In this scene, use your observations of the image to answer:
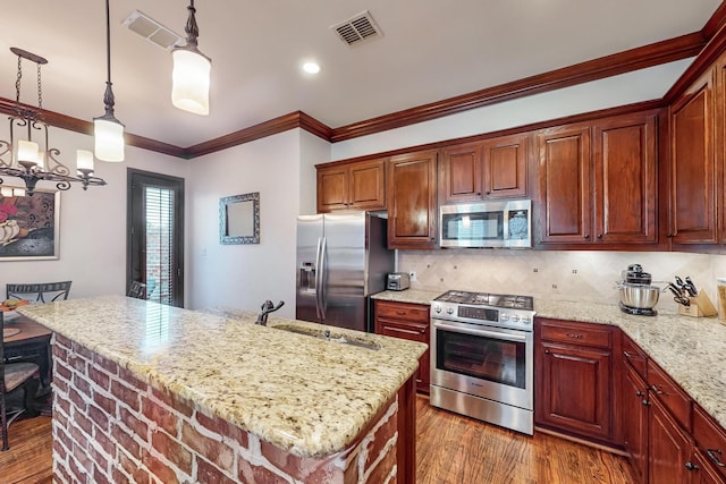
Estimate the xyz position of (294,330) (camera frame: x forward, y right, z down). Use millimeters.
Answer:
(1618, -366, 472)

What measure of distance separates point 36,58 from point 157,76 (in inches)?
31.0

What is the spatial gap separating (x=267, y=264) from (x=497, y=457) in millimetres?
2853

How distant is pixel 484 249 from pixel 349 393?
272 centimetres

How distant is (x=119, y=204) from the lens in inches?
149

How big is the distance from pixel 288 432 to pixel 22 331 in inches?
137

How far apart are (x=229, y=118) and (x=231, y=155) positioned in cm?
68

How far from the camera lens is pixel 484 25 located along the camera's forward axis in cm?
201

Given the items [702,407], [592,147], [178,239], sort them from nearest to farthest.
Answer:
[702,407], [592,147], [178,239]

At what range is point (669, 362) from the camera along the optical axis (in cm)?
135

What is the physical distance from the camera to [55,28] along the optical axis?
2031 millimetres

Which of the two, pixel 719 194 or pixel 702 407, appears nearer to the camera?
pixel 702 407

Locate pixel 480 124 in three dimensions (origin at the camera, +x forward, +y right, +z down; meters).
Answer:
(2.98, 1.15, -1.16)

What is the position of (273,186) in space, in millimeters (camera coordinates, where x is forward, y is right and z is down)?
(3574, -1049, -655)

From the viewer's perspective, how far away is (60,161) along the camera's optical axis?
10.9ft

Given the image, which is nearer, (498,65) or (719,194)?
(719,194)

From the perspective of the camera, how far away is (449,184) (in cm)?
287

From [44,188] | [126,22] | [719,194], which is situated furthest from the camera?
[44,188]

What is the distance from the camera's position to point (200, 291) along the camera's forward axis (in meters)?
4.30

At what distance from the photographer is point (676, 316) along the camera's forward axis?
2.06m

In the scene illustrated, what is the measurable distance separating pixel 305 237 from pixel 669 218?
2935 mm

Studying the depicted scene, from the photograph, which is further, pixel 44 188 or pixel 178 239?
pixel 178 239

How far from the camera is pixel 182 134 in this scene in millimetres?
3863
